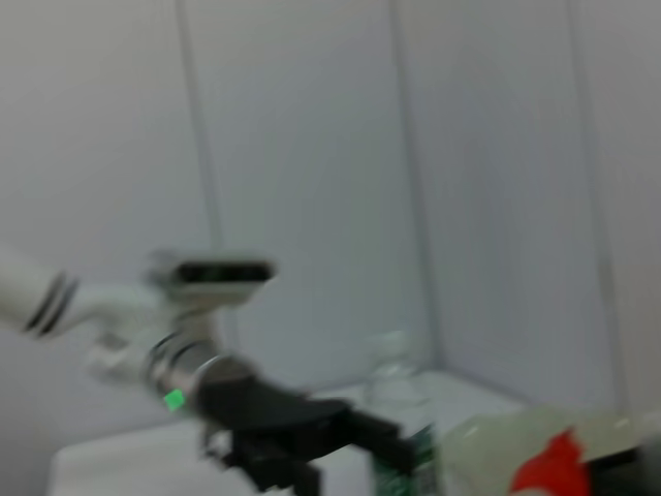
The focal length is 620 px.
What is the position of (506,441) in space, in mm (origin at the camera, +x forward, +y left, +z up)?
(623, -167, -190)

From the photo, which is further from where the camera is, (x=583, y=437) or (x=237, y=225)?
(x=237, y=225)

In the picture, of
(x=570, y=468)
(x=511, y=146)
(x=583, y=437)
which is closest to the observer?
(x=570, y=468)

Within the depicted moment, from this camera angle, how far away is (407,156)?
40.81 inches

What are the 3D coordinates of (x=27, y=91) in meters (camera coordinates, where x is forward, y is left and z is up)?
(0.840, 0.413, 0.210)

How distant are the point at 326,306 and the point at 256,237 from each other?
0.523 feet

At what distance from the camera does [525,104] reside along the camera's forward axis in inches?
30.18

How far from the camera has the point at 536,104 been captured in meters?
0.75

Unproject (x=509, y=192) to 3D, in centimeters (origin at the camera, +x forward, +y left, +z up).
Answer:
(82.1, -22.5, 7.4)

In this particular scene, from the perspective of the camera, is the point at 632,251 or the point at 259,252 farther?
the point at 259,252

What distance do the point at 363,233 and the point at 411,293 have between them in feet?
0.44

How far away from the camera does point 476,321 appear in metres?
0.94

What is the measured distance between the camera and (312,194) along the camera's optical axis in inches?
38.65

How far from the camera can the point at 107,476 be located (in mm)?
727

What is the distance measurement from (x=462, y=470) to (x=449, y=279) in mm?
504

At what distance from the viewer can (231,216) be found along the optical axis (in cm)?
94.0

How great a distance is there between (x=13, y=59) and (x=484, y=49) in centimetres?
62.1

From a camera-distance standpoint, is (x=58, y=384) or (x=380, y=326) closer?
(x=58, y=384)

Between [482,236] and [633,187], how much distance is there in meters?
0.28

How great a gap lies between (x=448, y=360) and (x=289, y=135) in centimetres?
45.2

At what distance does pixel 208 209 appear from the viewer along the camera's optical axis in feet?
3.04

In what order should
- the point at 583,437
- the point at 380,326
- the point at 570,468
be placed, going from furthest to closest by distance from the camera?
the point at 380,326 > the point at 583,437 > the point at 570,468

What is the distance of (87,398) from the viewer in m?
0.87
